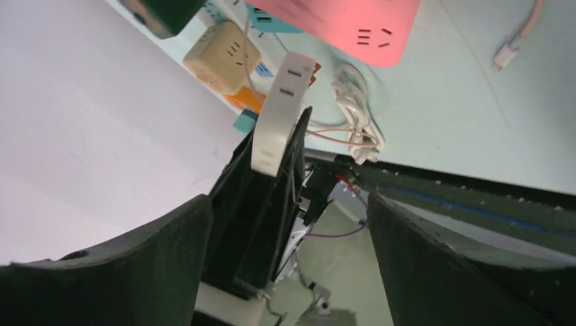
Is the list [the white plug adapter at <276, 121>, the pink power strip at <365, 26>] already sorted by image x from largest to smallest, with x growing rightward? Return JSON.

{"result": "no"}

Would the blue power strip at <267, 23> need a longer hook than the white plug adapter to pull it in to the camera? Return JSON.

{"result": "yes"}

Discarding the one that sits higher in the picture, which of the blue power strip at <267, 23> or the white plug adapter is kept? Return JSON.

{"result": "the white plug adapter"}

Leave the leftmost of the two items and take the other. Which one gets taken, the pink power strip at <365, 26> or the white plug adapter? Return JSON.

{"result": "the pink power strip"}

Sorting the pink power strip at <365, 26> and the white plug adapter by pixel row counted from the top, largest first, which ends up first in the list: the white plug adapter or the pink power strip at <365, 26>? Return JSON.

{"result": "the white plug adapter"}

